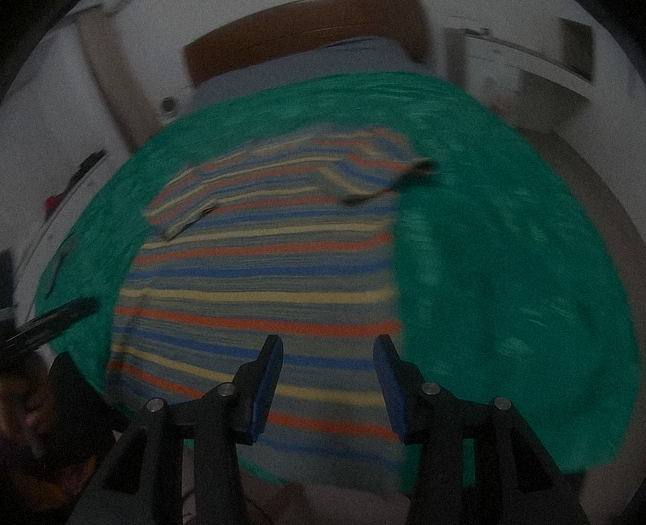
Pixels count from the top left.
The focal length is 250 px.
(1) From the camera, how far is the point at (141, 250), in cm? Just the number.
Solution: 30.9
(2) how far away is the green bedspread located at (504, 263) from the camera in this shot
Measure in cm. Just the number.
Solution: 19.5
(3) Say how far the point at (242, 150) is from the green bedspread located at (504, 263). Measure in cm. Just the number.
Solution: 47.7
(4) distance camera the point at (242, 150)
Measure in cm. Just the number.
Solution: 43.1
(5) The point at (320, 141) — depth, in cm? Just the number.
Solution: 37.0
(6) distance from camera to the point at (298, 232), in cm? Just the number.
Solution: 25.6
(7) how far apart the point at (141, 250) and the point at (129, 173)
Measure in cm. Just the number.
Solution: 62.6
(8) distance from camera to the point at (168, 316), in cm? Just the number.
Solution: 23.0
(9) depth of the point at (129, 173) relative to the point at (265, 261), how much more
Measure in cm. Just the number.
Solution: 38.8
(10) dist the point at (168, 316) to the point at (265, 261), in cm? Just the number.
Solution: 12.7
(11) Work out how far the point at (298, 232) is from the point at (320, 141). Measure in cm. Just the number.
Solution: 21.2
